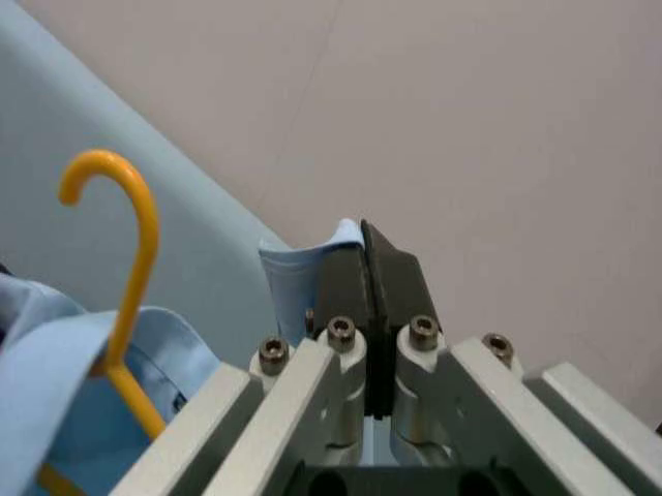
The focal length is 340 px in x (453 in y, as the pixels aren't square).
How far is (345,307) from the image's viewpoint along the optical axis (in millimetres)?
107

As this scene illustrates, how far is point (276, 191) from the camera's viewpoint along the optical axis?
0.724 metres

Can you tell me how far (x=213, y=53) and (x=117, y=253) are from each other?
375 millimetres

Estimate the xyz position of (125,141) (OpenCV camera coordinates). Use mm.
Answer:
(-411, -166, 683)

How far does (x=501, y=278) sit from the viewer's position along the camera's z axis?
24.25 inches

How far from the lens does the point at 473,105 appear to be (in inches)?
23.67

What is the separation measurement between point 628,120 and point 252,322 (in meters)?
0.682

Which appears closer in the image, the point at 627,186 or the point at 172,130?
the point at 627,186

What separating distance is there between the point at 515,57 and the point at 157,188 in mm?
683

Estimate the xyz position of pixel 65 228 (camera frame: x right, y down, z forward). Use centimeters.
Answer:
(-54.7, -3.3, 69.9)

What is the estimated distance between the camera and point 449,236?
635 millimetres

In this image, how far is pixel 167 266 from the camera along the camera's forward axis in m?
0.664

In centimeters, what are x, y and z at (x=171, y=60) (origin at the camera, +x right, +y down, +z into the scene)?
(-35.4, -32.2, 75.9)

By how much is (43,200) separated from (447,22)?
2.795 ft

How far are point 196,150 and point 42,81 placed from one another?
313mm

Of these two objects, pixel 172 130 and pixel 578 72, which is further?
pixel 172 130

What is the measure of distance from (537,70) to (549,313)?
0.318 meters

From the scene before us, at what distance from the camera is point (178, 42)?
749 mm

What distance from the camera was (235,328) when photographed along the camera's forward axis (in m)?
0.635

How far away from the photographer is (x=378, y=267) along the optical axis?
4.81 inches
